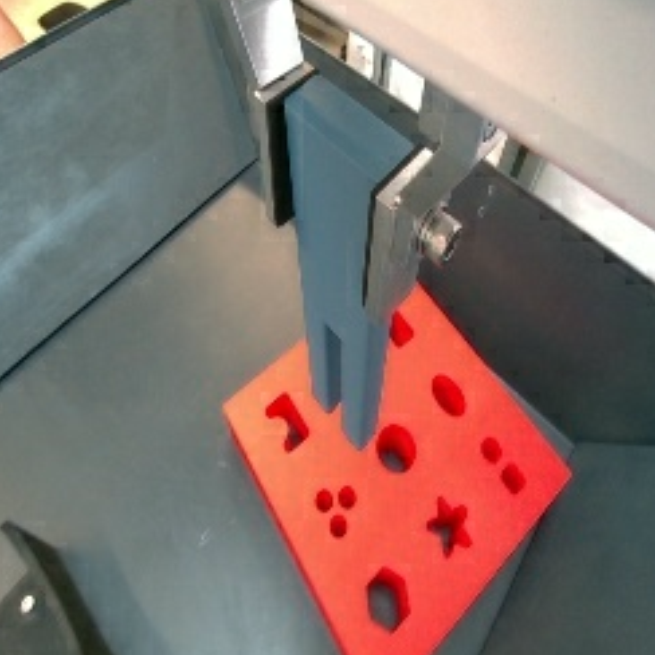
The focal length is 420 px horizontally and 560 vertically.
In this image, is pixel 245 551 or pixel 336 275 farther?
pixel 245 551

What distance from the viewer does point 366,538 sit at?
1.144ft

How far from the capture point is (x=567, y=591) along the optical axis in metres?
0.352

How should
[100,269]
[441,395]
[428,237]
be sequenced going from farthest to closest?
1. [100,269]
2. [441,395]
3. [428,237]

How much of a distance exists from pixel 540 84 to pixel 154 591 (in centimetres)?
41.6

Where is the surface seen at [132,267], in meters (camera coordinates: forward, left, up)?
(0.522, 0.246, 0.057)

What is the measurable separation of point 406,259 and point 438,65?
4.7 cm

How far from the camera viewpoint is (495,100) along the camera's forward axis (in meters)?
0.070

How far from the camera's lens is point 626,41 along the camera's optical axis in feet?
0.183

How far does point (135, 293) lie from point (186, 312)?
6.9 centimetres

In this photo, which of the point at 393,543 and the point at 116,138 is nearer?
the point at 393,543

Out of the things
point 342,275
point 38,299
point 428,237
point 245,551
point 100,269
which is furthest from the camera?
point 100,269

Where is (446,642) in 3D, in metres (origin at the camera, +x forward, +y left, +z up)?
(0.362, -0.103, -0.205)

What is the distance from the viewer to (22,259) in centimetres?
45.6

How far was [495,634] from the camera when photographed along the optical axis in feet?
1.183

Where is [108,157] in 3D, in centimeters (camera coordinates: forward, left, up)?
(50.1, 26.7, 15.6)

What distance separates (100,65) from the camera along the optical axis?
0.493m

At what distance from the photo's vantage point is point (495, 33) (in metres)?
0.066

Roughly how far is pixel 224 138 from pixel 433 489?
440mm

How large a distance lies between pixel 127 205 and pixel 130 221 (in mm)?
15

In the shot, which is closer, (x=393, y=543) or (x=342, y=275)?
(x=342, y=275)

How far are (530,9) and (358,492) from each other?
0.334m

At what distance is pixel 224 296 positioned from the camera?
1.664 ft
